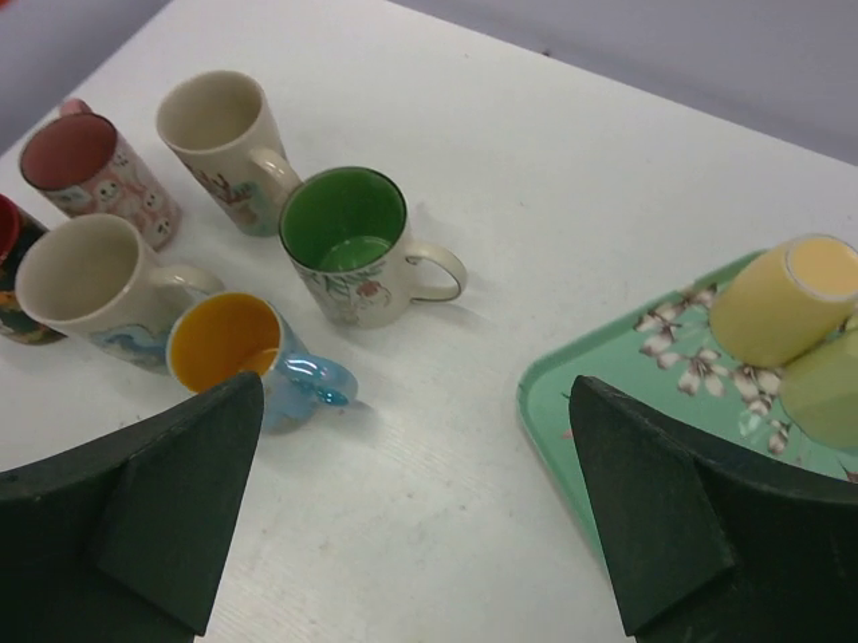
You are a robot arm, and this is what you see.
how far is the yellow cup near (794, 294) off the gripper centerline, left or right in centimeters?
right 26.6
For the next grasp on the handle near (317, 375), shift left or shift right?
left
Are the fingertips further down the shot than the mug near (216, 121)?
yes
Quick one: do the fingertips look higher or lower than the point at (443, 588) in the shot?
higher
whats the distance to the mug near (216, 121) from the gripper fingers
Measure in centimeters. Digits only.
43.1
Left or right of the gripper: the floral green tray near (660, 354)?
right
